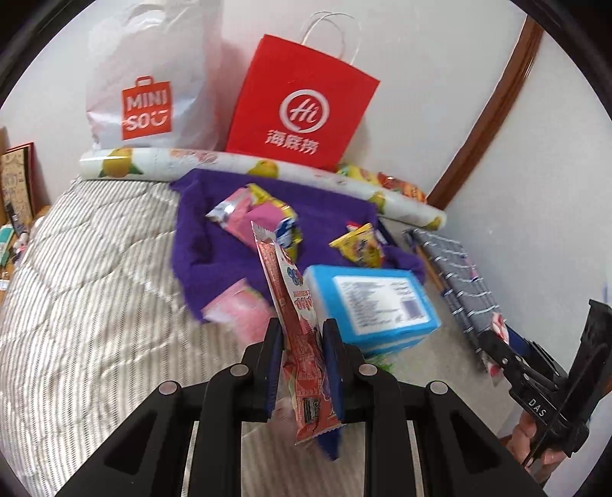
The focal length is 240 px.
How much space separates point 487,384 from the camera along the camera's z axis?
10.96 inches

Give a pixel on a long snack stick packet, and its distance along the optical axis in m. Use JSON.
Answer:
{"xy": [297, 325], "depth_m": 0.110}

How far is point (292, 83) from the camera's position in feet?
0.980

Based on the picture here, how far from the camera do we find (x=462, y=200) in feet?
2.112

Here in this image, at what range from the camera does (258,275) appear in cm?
22.5

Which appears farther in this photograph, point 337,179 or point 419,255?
point 419,255

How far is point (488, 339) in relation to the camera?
156 mm

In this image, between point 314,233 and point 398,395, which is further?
point 314,233

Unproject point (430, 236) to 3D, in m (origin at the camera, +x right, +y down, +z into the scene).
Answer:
(0.296, -0.066, 0.486)

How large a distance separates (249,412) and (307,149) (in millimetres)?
434

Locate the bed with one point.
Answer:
(88, 275)

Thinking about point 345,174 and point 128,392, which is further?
point 345,174

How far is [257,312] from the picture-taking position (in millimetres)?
202

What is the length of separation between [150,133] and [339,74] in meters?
0.324

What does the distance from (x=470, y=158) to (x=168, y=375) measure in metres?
0.908

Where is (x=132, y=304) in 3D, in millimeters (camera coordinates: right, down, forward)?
(-164, 38, 183)

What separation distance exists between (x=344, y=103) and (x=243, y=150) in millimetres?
203

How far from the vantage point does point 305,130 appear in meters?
0.374

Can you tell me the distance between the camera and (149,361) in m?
0.157
